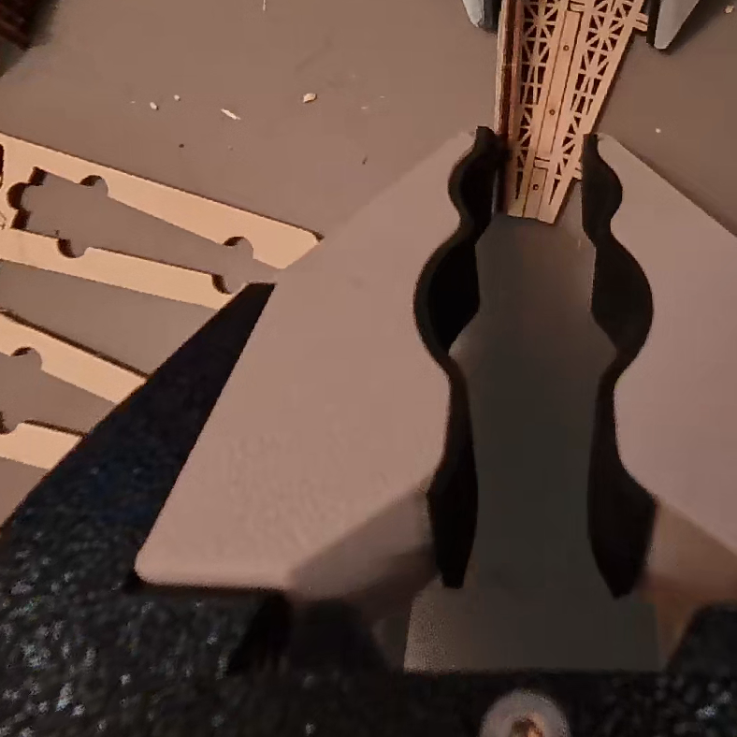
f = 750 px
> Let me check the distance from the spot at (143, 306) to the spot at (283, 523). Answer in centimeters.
Somewhere around 10.4 centimeters.
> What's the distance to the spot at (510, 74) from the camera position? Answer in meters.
Estimated at 0.142 meters.
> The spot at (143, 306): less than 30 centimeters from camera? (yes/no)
yes
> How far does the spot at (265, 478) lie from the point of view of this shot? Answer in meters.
About 0.079 meters.
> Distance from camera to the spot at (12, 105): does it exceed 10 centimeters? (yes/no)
yes
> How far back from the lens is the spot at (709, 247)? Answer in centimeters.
Maybe 9.5 centimeters.
